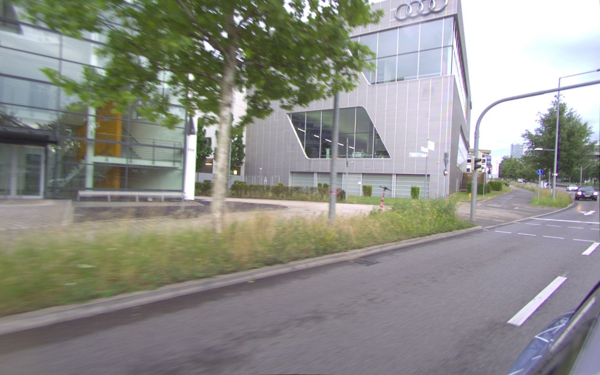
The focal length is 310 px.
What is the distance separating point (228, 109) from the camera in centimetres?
613

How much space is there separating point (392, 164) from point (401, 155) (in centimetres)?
142

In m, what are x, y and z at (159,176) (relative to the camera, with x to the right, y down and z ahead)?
(-8.27, -0.44, 18.76)

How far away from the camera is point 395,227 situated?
9104 millimetres

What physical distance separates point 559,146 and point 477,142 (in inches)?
853

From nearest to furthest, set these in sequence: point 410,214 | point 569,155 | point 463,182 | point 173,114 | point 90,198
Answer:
point 173,114 → point 410,214 → point 90,198 → point 569,155 → point 463,182

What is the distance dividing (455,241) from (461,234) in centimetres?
152

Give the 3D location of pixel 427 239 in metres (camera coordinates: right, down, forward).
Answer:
(3.68, 1.50, 8.71)

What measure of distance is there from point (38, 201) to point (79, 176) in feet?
6.63

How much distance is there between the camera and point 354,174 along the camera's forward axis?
40.1 meters

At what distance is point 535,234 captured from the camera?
33.9ft

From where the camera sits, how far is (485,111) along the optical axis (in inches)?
532

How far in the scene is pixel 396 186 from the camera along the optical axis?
37.4 meters

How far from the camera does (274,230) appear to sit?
6.56 meters

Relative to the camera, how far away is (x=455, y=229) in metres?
10.1

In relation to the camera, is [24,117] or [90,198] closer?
[90,198]

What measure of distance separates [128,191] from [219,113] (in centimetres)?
1259

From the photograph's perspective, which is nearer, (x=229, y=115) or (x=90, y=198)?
(x=229, y=115)

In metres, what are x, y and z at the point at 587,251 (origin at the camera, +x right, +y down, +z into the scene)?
(7.19, 1.59, 7.66)

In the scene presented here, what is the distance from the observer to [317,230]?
691 cm

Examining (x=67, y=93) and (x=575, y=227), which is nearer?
(x=67, y=93)

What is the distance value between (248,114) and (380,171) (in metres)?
33.1

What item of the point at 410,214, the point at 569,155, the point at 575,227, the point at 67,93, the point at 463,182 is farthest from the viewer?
the point at 463,182
